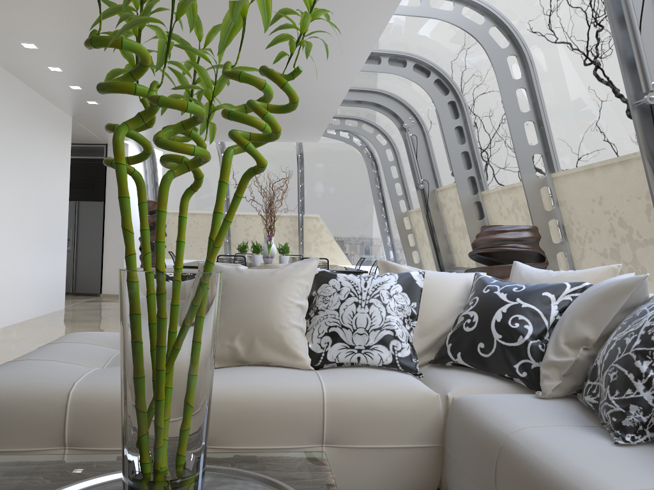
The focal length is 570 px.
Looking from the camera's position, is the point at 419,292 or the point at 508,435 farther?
the point at 419,292

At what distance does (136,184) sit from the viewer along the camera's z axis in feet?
3.97

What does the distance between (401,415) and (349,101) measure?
6324mm

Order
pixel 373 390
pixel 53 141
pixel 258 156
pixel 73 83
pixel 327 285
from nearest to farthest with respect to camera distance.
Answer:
1. pixel 258 156
2. pixel 373 390
3. pixel 327 285
4. pixel 73 83
5. pixel 53 141

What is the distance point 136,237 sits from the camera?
11.1m

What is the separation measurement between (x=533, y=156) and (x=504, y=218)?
0.94 metres

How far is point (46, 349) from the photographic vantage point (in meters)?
2.66

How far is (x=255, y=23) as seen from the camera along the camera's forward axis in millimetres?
4799

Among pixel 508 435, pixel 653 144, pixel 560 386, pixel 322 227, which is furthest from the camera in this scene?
pixel 322 227

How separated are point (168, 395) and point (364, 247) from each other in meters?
10.6

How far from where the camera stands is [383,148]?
9.51 meters

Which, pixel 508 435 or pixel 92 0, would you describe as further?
pixel 92 0

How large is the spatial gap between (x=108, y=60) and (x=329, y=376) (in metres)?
4.89

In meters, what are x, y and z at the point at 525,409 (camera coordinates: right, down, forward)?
(0.66, 0.55, 1.89)

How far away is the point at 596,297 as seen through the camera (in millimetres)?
2030

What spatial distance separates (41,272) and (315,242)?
17.6ft

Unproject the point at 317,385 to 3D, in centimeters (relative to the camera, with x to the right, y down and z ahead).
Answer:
(-4, 54, 219)

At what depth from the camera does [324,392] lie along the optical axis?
2.14m

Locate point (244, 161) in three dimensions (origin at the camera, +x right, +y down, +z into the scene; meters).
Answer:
(-1.65, -1.67, 11.38)

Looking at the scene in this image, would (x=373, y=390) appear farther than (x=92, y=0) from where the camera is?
No

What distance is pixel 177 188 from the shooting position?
11713 millimetres

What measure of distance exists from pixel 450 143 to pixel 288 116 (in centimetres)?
261

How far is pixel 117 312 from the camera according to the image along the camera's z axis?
833 centimetres
